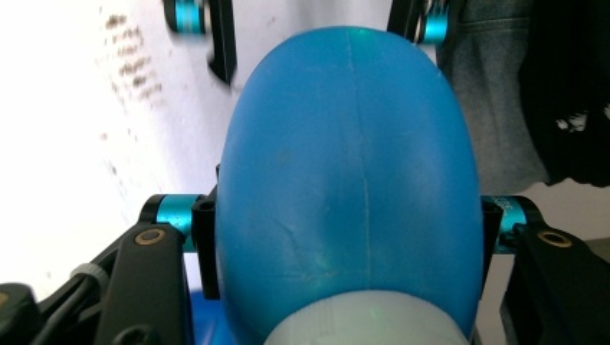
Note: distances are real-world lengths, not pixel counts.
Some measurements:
### need distance pixel 330,92 to pixel 465,170
A rough figure will do. Tell me briefly.
Roughly 35 millimetres in a straight line.

### need distance pixel 23,46 to pixel 56,49
A rough figure will do. Tell me briefly.
Roughly 24 millimetres in a straight line.

### need distance pixel 468,301 to pixel 228,210
A rough figure will do. Tell me briefly.
Roughly 55 millimetres in a straight line.

### What distance is pixel 465,170 from the camera at? A rough figure will do. Tell me briefly.
It's 70 millimetres away.

### Which would the camera see as farther away: pixel 228,210 or pixel 56,49? Tell me briefly.
I think pixel 56,49.

